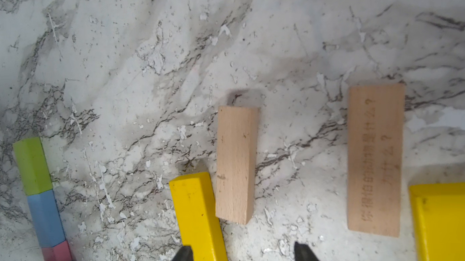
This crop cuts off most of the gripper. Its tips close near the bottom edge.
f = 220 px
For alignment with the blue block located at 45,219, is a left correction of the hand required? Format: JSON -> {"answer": true}
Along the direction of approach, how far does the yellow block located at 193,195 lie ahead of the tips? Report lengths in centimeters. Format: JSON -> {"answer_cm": 6.7}
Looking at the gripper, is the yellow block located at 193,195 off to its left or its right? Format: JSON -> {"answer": "left"}
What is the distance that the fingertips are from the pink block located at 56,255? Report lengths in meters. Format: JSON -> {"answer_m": 0.277}
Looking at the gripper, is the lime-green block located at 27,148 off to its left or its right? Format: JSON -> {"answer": "left"}
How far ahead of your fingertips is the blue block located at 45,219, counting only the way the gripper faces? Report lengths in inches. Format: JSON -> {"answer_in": 4.8}
